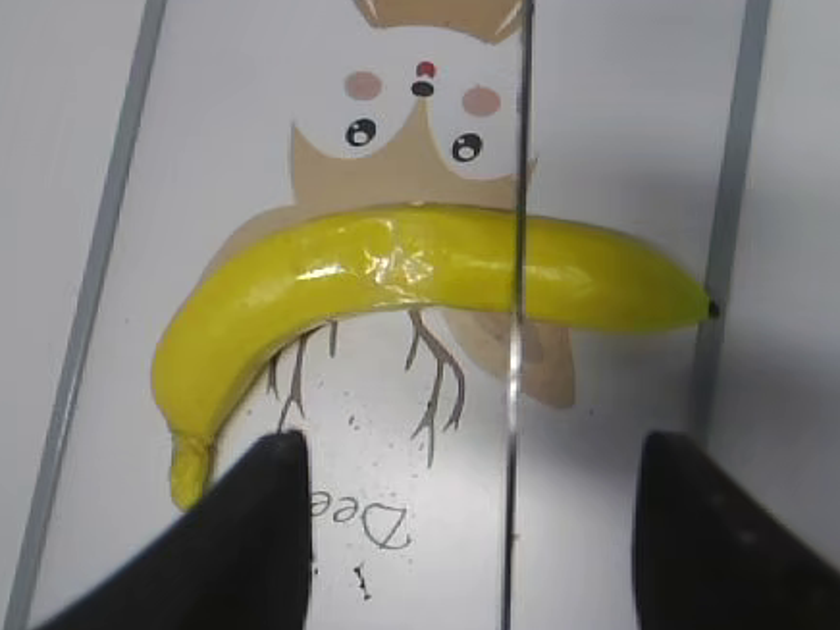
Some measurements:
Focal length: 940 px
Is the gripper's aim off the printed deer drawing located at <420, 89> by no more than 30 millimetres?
Yes.
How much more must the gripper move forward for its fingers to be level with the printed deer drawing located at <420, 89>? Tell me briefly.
221 millimetres from the fingertips.
